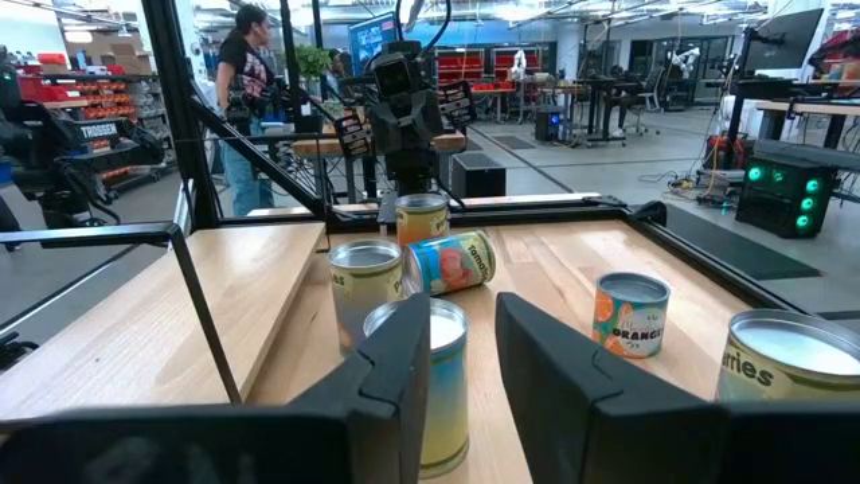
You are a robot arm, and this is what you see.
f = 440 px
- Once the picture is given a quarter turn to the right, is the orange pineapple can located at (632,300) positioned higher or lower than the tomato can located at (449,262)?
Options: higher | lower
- lower
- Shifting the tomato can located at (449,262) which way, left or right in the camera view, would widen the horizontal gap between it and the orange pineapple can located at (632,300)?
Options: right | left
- left
